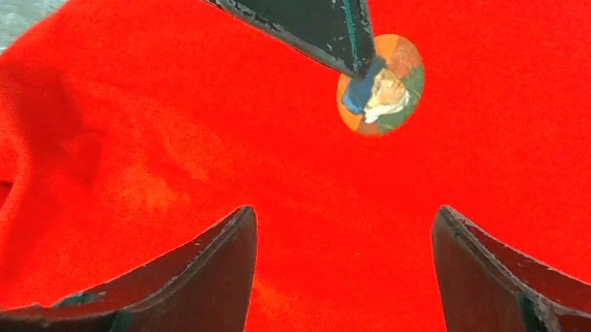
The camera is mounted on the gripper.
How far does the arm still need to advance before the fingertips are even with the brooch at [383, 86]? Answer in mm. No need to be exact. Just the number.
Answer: 60
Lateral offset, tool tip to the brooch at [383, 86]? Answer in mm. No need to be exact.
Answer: right 16
